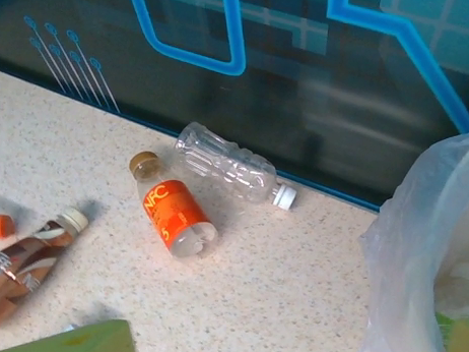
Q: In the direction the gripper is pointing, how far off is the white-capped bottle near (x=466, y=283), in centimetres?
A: 24.6 cm
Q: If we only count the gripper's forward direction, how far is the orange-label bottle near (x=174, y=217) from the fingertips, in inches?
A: 12.6 in
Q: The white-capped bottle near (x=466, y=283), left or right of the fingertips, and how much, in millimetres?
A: right: 179 mm
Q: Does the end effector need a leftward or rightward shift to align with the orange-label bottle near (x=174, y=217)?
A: left
